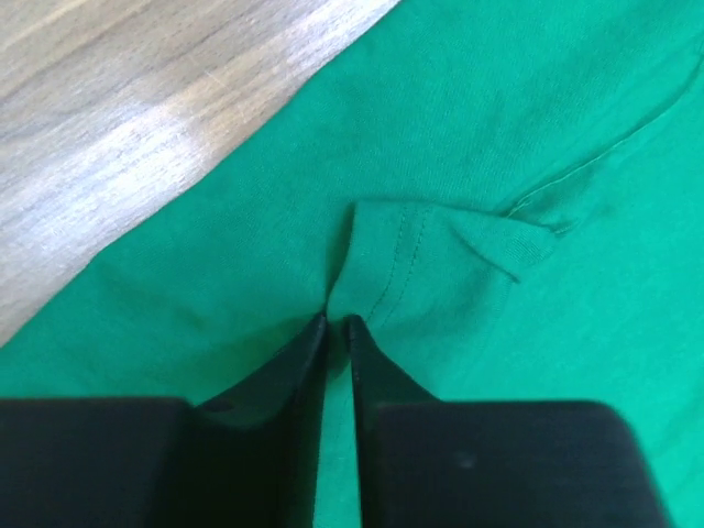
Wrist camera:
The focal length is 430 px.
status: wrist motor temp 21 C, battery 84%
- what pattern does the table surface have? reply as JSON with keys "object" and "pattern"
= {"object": "table", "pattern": "wood grain"}
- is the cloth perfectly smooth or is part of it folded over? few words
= part of it is folded over
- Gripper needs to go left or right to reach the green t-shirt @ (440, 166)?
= right
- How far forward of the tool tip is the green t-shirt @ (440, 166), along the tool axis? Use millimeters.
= 40
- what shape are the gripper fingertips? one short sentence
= They taper to narrow, pointed tips.
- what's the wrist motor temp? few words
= 21 C
